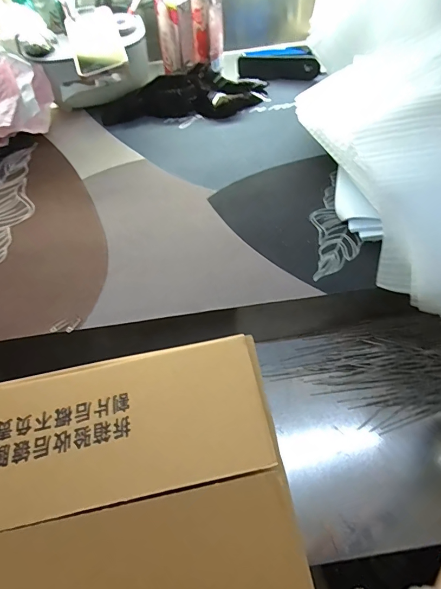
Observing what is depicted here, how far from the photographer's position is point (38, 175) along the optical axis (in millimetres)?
630

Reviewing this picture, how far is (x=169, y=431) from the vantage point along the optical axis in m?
0.410

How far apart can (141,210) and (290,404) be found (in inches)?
14.27

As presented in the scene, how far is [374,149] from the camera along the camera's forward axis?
0.502 metres

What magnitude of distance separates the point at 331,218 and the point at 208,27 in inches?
17.95

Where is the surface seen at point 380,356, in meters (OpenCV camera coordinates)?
(0.245, 0.095, 0.590)

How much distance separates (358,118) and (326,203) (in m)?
0.128

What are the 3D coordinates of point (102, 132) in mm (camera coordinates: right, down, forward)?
(-204, -280, 665)

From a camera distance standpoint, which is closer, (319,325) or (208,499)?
(208,499)

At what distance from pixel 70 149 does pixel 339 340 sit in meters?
0.548

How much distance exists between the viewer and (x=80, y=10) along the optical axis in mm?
726

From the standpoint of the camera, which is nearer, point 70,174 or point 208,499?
point 208,499

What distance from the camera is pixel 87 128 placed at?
26.87 inches

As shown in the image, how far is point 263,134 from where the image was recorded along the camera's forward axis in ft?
2.197

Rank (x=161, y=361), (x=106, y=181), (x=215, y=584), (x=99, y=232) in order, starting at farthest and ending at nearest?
(x=106, y=181) → (x=99, y=232) → (x=161, y=361) → (x=215, y=584)

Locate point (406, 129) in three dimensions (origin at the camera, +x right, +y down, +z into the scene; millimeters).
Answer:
(247, -219, 514)

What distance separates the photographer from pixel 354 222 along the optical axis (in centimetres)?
53.6

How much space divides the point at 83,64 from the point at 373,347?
636mm

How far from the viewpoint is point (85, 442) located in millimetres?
410

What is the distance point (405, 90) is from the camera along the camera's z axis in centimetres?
56.5

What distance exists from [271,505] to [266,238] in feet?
1.092

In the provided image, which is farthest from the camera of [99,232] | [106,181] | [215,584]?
[106,181]

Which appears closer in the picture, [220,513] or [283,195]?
[220,513]
